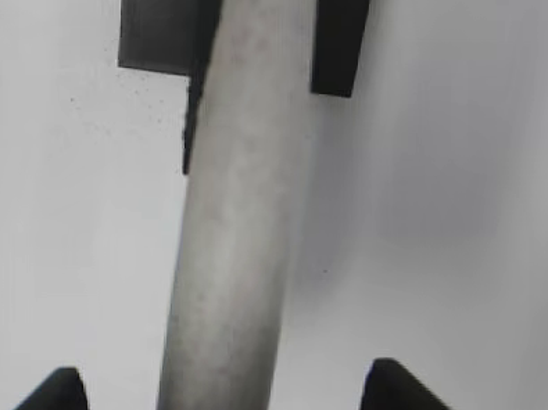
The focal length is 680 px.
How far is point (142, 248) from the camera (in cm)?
25.5
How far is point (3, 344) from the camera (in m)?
0.273
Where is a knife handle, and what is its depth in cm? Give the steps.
Position in the image: (230, 288)
Edges: (175, 274), (285, 292)
Size in pixels = sqrt((285 - 175)^2 + (292 - 274)^2) = 111 px
Actual size ≈ 1.8 cm
Distance from the camera = focal length * actual size / size in pixels = 680 * 1.8 / 111 = 11.0 cm
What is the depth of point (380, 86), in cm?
23.0
